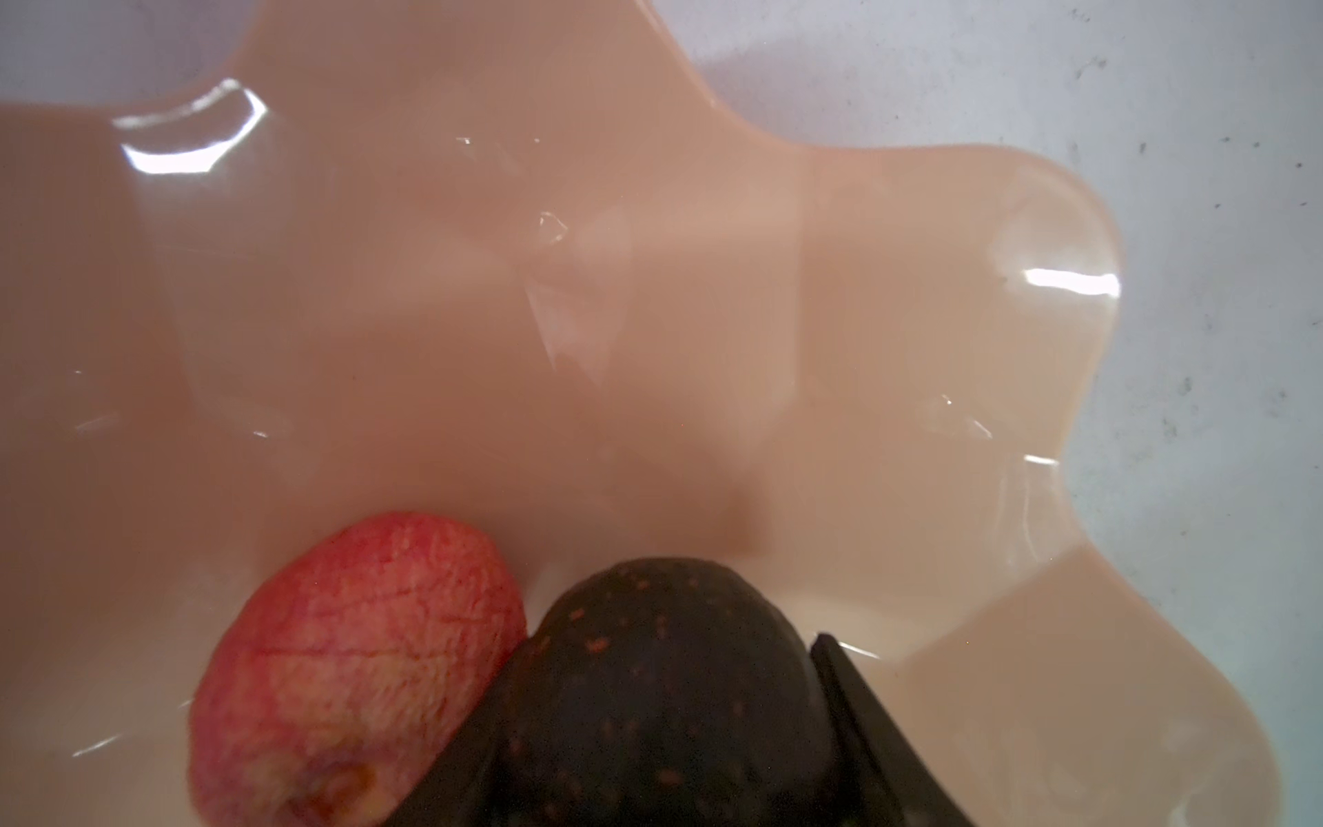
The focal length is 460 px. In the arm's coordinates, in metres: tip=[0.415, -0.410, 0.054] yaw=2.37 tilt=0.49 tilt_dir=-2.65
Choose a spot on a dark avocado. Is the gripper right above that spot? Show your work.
Dark avocado: at (668, 725)
Spot straight below the gripper: (642, 600)
Offset right in the image: about -0.004 m
Offset up in the image: about 0.010 m, after correcting for the viewing angle (in raw pixels, the point is below the landing spot)
Image right, in the arm's axes = (cos(yaw), sin(yaw)) = (cos(2.37), sin(2.37)) = (-0.717, 0.697)
Image up, in the arm's axes = (-sin(yaw), cos(yaw)) = (-0.697, -0.717)
Move = offset right * image right + offset up * image up = -0.004 * (-0.717, 0.697) + 0.010 * (-0.697, -0.717) = (-0.004, -0.010) m
New position = tip + move = (0.415, -0.410) + (-0.004, -0.010) = (0.411, -0.420) m
Distance to move = sqrt((-0.004)^2 + (-0.010)^2) = 0.011 m
Lined up (within 0.02 m)? 0.011 < 0.02, so yes
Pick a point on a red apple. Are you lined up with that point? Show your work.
Red apple: at (365, 647)
Spot straight below the gripper: (642, 600)
Offset right in the image: about -0.052 m
Offset up in the image: about 0.013 m, after correcting for the viewing angle (in raw pixels, the point is below the landing spot)
Image right, in the arm's axes = (cos(yaw), sin(yaw)) = (cos(2.37), sin(2.37)) = (-0.717, 0.697)
Image up, in the arm's axes = (-sin(yaw), cos(yaw)) = (-0.697, -0.717)
Move = offset right * image right + offset up * image up = -0.052 * (-0.717, 0.697) + 0.013 * (-0.697, -0.717) = (0.028, -0.046) m
New position = tip + move = (0.415, -0.410) + (0.028, -0.046) = (0.443, -0.456) m
Distance to move = sqrt(0.028^2 + (-0.046)^2) = 0.054 m
Lined up (within 0.02 m)? 0.054 >= 0.02, so no
